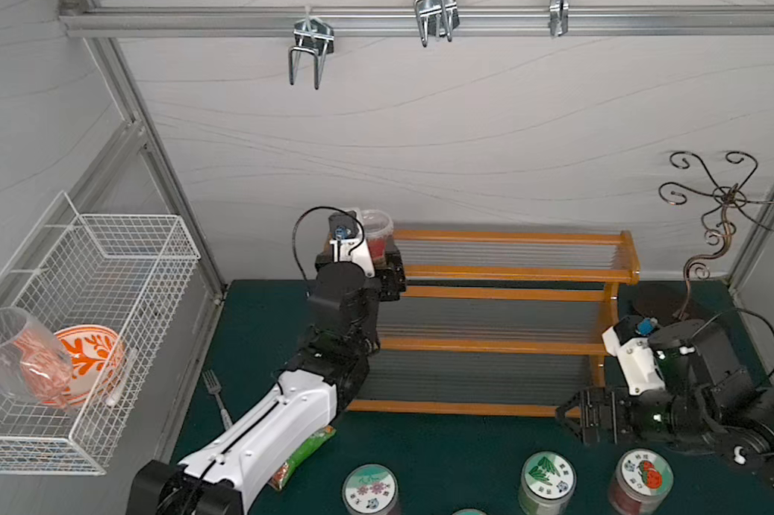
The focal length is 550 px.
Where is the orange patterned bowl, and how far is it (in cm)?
(98, 354), 69.1 cm
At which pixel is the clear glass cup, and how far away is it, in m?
(5, 346), 0.492 m
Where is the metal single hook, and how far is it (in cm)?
(558, 19), 80.8 cm
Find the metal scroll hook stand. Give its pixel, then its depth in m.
(732, 202), 0.930 m
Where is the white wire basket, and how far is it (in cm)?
(39, 376), 56.7 cm
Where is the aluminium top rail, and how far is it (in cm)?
(75, 20), 79.0 cm
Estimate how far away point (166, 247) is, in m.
0.735
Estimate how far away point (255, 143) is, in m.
1.032
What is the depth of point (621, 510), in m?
0.898
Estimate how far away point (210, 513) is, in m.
0.438
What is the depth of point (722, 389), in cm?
50.8
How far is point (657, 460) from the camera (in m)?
0.873
